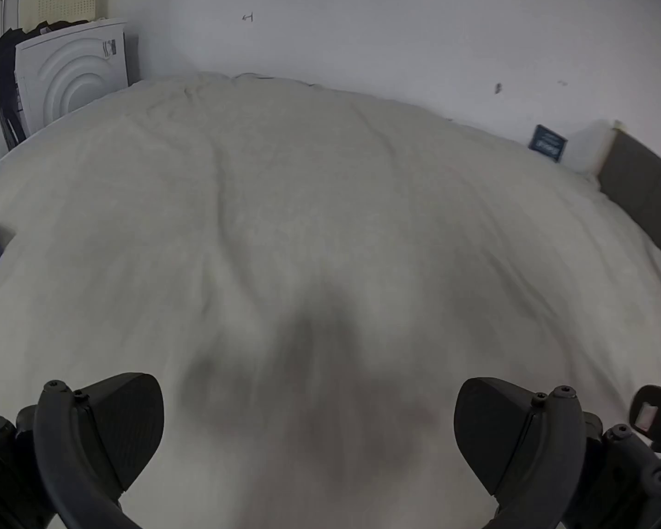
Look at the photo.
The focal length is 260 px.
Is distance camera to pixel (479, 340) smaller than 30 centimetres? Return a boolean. true
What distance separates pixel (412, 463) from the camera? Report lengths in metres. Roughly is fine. 0.12 metres
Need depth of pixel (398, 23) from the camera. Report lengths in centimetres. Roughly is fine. 62 centimetres
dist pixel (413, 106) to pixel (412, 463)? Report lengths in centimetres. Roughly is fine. 93 centimetres
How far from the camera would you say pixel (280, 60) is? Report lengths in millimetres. 781 millimetres
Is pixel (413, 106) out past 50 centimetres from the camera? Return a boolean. true
